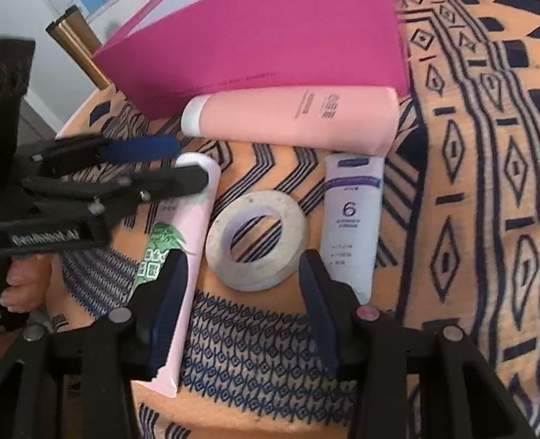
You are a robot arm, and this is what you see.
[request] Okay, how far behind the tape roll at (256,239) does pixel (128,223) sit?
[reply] 5.6cm.
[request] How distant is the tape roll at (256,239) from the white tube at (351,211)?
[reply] 5.9cm.
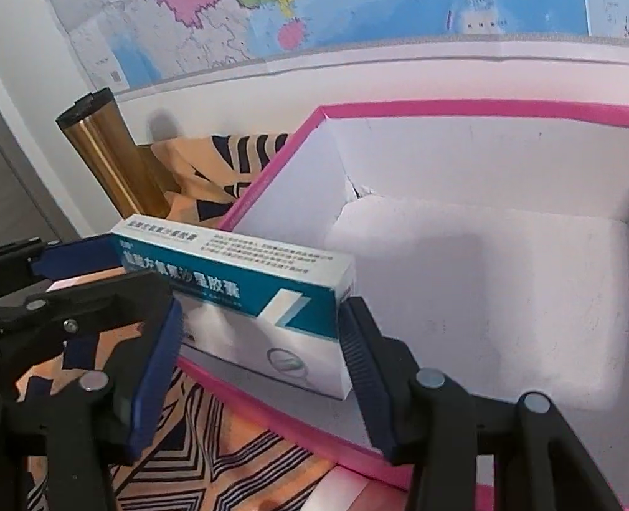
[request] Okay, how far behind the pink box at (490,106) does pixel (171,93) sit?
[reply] 24.1cm.
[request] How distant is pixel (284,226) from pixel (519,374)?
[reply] 20.4cm.
